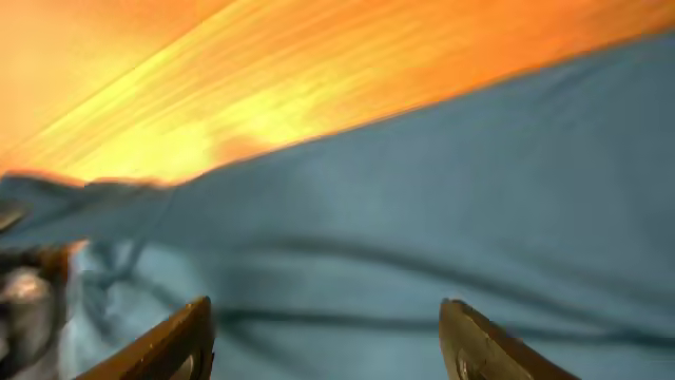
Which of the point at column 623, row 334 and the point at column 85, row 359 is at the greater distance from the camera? The point at column 85, row 359 is farther.
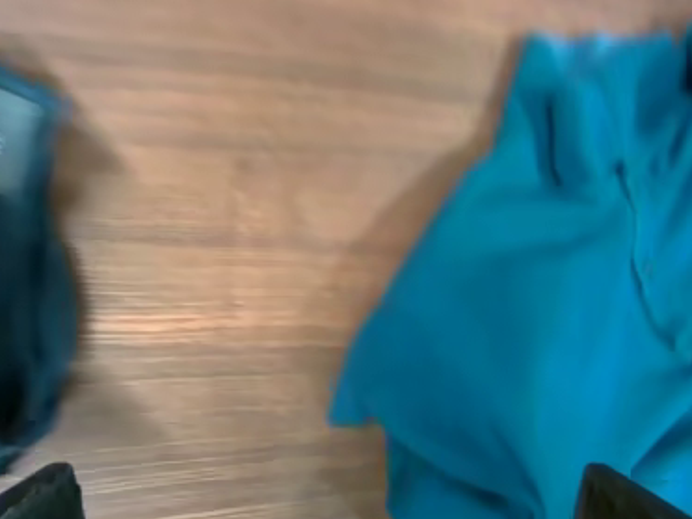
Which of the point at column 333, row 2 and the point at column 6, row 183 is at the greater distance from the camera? The point at column 333, row 2 is farther.
